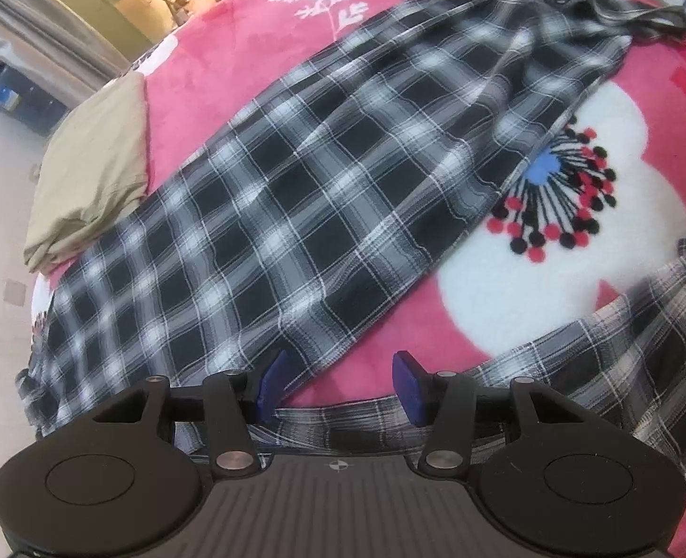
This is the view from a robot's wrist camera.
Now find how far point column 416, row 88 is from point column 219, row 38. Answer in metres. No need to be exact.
0.30
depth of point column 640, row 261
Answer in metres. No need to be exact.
0.16
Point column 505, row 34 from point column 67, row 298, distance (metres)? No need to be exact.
0.49
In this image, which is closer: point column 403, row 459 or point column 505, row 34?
point column 403, row 459
